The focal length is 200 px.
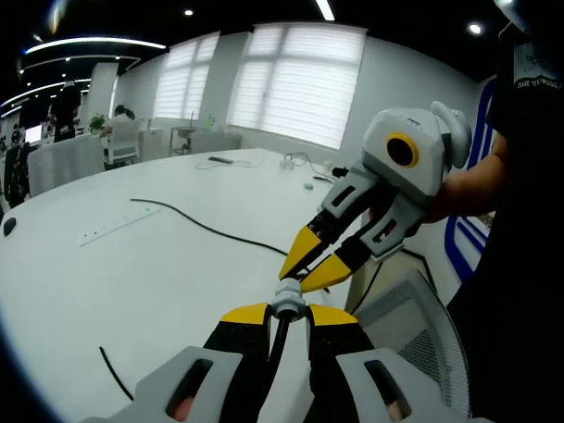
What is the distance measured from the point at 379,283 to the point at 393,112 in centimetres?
187.6

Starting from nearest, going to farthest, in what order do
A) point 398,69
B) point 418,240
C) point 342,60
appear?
point 398,69 < point 342,60 < point 418,240

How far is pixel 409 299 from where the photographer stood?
0.234 m

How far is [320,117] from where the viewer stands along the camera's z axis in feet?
7.357

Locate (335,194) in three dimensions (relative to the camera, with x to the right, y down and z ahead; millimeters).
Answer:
(48, -15, 171)

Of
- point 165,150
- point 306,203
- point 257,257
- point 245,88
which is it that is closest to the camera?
point 257,257

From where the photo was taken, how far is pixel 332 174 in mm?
1616

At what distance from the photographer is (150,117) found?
3468 millimetres

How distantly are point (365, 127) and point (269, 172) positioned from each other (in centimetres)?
153.2

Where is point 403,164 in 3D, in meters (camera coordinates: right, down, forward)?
(0.092, -0.037, 0.126)

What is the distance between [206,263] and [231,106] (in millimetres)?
2936

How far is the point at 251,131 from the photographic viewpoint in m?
2.671

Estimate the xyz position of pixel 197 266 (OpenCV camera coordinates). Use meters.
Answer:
(-0.179, 0.114, 0.377)

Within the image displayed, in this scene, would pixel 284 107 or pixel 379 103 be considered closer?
pixel 379 103

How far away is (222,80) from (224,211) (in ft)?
9.899

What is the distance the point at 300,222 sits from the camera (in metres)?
0.668

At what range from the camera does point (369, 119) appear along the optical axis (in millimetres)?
1963

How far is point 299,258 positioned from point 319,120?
2466mm

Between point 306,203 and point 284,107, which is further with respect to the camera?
point 284,107

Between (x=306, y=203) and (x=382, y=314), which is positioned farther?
(x=306, y=203)

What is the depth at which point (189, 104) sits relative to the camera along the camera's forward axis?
2974mm

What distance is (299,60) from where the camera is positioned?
6.830 ft

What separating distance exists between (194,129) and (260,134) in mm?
1173
